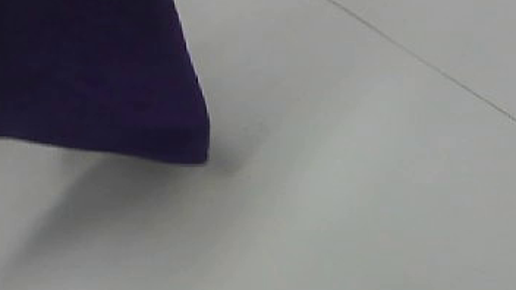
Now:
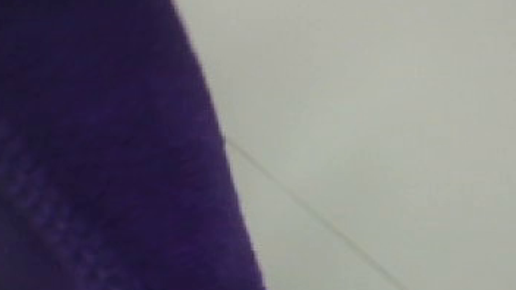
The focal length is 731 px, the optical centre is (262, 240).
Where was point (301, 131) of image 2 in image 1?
out of view
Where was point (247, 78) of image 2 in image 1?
out of view
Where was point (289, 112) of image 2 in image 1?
out of view
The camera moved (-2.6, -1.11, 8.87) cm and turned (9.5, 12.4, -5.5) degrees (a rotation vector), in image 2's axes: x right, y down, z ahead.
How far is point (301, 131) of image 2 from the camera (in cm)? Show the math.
Same point in image 1: out of view, so can't triangulate
Depth by eye ≈ 52.5 cm
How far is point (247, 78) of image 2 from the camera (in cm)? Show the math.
Same point in image 1: out of view, so can't triangulate
Depth by eye ≈ 53.9 cm
